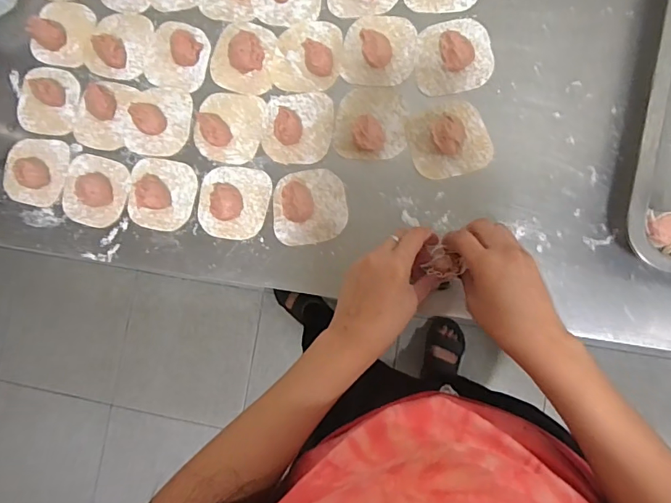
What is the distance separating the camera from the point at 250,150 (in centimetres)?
50.6

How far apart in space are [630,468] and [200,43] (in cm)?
56.0

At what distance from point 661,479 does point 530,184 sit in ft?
0.879

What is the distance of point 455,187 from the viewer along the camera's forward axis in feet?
1.520

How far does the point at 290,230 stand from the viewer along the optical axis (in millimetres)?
488

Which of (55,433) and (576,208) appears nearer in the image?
(576,208)

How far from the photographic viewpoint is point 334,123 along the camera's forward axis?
493mm

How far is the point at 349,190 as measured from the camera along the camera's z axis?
1.579 ft

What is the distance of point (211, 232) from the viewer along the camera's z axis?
1.654 feet

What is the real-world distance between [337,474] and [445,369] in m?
0.927

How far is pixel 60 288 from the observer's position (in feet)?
4.679

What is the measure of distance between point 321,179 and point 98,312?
46.23 inches

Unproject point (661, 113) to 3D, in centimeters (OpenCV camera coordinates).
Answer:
(28.6, -12.1, 39.3)

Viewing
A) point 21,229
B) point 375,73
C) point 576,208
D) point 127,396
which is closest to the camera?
point 576,208

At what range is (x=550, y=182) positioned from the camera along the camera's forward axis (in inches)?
17.57

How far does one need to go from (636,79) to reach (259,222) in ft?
1.335

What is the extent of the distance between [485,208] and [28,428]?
4.951ft

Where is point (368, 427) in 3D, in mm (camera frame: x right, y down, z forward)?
(24, 127, 330)

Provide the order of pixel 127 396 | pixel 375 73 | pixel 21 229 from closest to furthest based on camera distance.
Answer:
pixel 375 73 → pixel 21 229 → pixel 127 396

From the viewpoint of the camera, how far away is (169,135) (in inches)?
20.63

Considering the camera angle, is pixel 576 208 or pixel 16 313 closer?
pixel 576 208

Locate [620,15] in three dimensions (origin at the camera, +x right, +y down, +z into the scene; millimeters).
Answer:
(286, -237, 452)

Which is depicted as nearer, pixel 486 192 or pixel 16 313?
pixel 486 192
